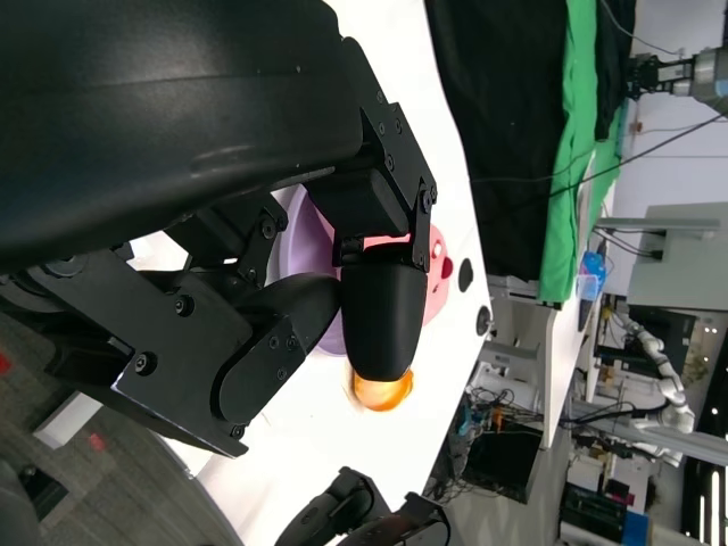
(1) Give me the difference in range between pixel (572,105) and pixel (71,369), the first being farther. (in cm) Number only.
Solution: 77.4
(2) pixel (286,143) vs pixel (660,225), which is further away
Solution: pixel (660,225)
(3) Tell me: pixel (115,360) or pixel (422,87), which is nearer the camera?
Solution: pixel (115,360)
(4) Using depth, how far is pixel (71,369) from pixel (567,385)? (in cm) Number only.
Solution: 175.3
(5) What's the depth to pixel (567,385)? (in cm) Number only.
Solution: 161.1
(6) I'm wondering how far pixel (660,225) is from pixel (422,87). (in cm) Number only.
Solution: 131.6
